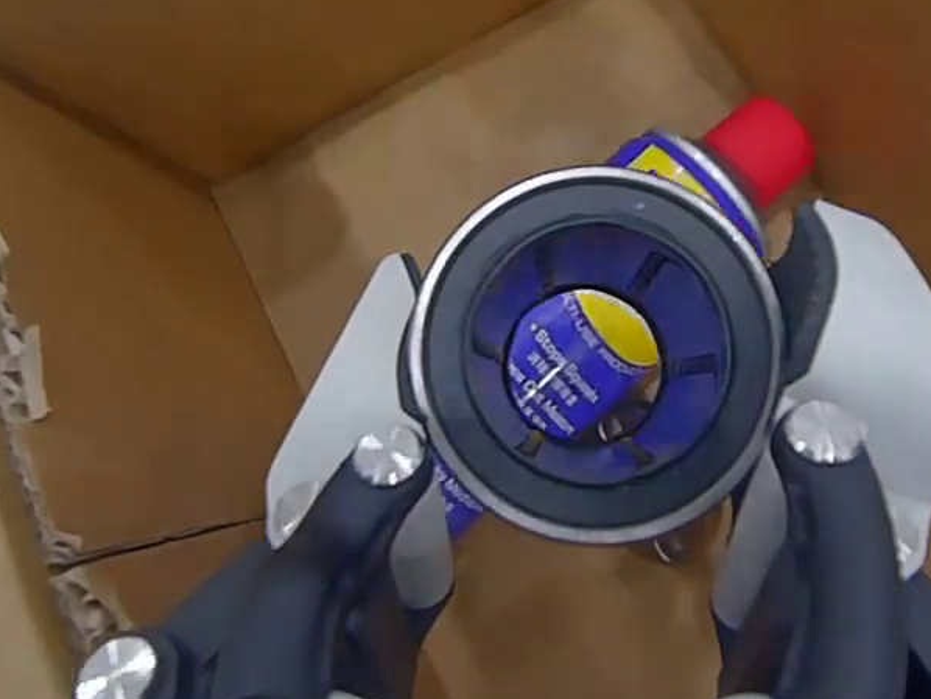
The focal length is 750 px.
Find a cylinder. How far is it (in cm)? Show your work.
Pixel: (597, 200)
Edge pixels: (420, 420), (776, 291)
Size in the image = sqrt((776 - 420)^2 + (420 - 291)^2) = 379 px
Physical size ≈ 4.7 cm
Distance from the camera = focal length * physical size / size in the image = 750 * 4.7 / 379 = 9.3 cm
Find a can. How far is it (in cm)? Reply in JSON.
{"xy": [757, 140], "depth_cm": 26.5}
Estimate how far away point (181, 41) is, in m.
0.234
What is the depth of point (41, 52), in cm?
21.0
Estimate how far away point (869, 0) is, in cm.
20.1
